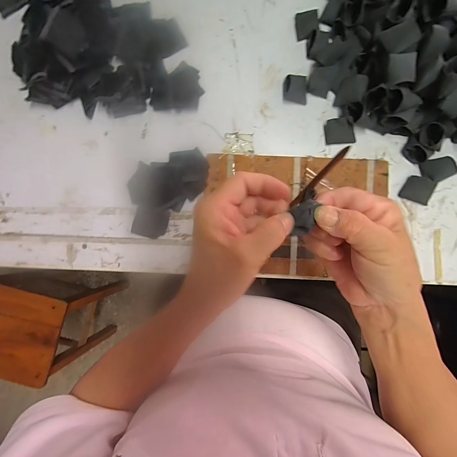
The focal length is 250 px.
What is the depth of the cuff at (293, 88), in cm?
38.3
